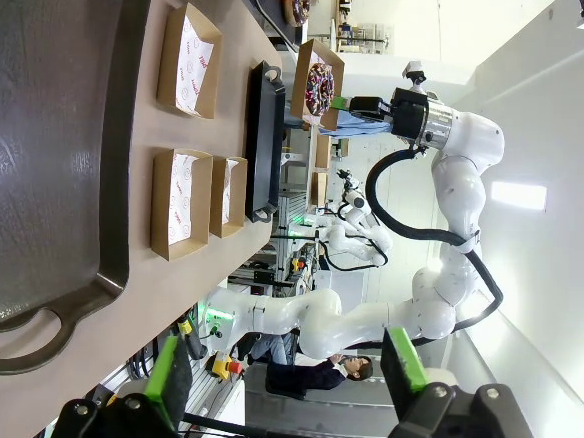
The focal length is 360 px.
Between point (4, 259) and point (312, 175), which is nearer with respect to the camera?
point (4, 259)

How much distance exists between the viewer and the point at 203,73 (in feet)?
1.779

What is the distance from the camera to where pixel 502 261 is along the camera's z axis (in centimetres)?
302.1

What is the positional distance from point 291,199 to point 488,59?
9.466 ft

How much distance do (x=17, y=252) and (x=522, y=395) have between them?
3218mm

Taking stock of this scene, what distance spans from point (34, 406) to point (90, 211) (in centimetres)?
19.6

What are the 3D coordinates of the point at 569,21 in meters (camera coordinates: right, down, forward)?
(2.131, -1.527, 1.876)

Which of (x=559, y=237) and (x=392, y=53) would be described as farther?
(x=392, y=53)

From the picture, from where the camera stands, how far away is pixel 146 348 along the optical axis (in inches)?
27.30

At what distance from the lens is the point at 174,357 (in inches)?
4.43

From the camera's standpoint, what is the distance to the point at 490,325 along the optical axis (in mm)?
3044

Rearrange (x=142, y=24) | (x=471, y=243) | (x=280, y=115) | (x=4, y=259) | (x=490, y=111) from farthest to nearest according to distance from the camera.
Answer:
(x=490, y=111)
(x=280, y=115)
(x=471, y=243)
(x=142, y=24)
(x=4, y=259)

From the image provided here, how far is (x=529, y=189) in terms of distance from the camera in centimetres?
264.9

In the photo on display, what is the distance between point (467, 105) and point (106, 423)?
4786 mm

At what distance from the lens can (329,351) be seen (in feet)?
3.161

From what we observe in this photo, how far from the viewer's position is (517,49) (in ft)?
9.110

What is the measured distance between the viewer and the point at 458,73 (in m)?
4.022

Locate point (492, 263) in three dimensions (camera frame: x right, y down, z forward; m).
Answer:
(2.000, 0.444, 3.215)

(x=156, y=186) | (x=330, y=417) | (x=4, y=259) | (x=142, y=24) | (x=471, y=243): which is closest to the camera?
(x=4, y=259)

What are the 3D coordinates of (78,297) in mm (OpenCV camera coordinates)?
(-202, 74, 296)

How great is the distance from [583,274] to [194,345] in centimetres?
240.5

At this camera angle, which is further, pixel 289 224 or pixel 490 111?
pixel 490 111

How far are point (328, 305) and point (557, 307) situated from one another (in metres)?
2.142
